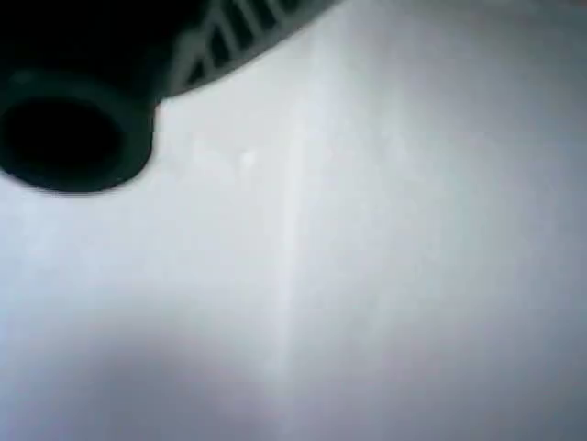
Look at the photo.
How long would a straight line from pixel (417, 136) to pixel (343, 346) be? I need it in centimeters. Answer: Pixel (343, 346) lies at a distance from pixel (417, 136) of about 11.6 centimeters.
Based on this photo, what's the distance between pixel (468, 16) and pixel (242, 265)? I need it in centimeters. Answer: From pixel (468, 16) to pixel (242, 265) it is 14.6 centimeters.
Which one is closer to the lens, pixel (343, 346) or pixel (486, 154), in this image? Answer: Comparing pixel (343, 346) with pixel (486, 154), the nearer to the camera is pixel (486, 154).
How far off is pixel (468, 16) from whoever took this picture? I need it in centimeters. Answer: The distance from the camera to pixel (468, 16) is 16.8 centimeters.
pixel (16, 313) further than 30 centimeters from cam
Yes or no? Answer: No
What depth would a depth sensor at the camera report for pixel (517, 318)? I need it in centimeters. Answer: The depth of pixel (517, 318) is 21.9 centimeters.
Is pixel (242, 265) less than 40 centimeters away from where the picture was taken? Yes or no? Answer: Yes
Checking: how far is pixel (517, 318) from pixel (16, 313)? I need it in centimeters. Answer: The direct distance between pixel (517, 318) and pixel (16, 313) works out to 26.0 centimeters.
